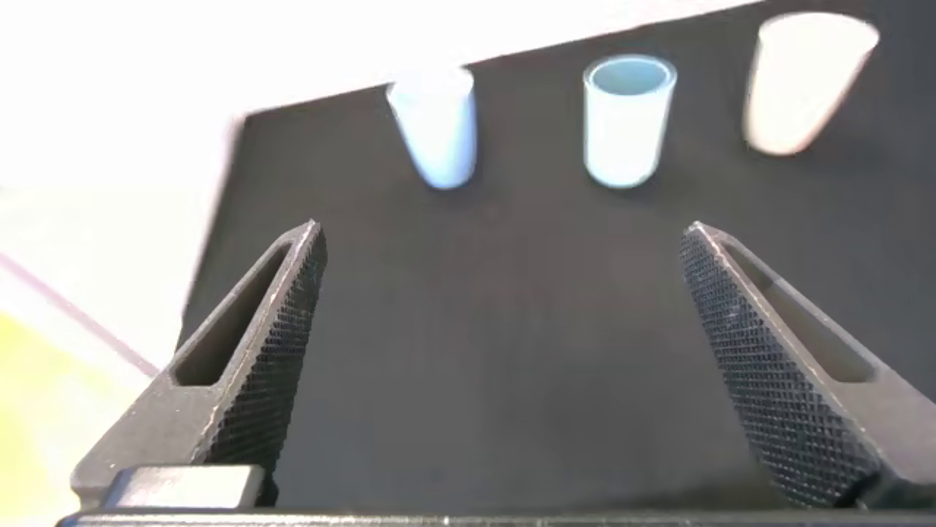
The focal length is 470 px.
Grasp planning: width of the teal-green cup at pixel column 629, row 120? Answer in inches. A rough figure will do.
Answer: approximately 3 inches
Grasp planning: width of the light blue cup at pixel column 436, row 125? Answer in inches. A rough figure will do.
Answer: approximately 3 inches
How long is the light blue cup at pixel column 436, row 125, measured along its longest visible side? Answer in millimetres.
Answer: approximately 118 millimetres
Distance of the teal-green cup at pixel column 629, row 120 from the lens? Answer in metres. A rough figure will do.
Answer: approximately 0.39 metres
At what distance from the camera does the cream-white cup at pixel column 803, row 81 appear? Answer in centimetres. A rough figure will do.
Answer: approximately 38 centimetres
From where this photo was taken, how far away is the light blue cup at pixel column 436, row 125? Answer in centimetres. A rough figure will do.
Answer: approximately 43 centimetres
